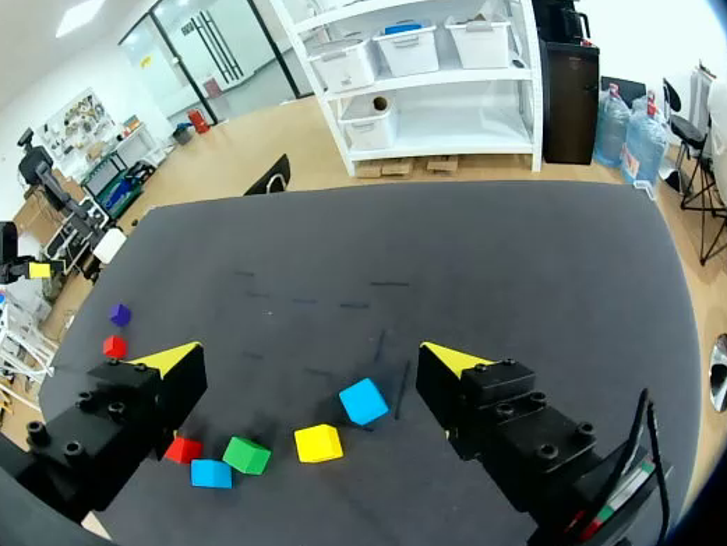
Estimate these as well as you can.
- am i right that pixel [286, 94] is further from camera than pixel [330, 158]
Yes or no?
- yes
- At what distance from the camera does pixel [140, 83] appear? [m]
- about 2.88 m
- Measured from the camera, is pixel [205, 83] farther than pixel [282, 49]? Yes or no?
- yes
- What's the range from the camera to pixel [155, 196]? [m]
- about 2.81 m
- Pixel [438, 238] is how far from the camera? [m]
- about 0.35 m
